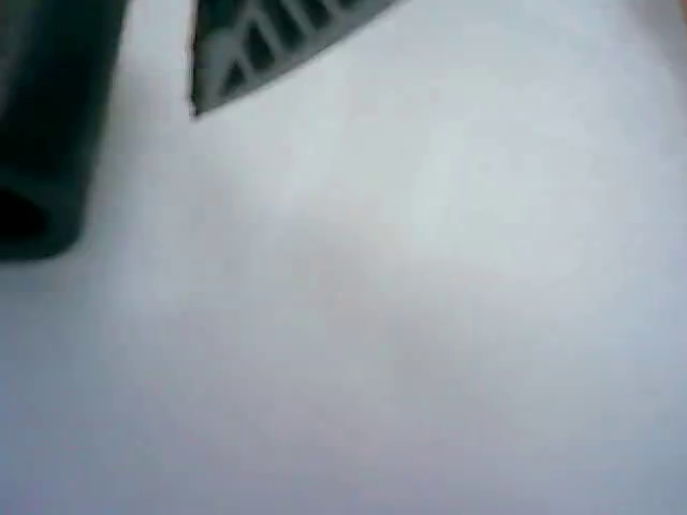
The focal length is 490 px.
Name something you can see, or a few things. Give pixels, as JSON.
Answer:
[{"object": "dark sleeve", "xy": [37, 140]}]

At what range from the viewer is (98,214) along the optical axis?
0.499 feet

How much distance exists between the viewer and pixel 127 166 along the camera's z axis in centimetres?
14.4

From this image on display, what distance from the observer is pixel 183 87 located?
0.132 metres

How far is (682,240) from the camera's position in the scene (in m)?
0.146

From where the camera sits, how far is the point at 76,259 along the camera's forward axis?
0.525ft

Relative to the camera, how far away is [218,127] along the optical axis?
138 millimetres

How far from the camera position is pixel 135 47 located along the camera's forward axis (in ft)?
0.422
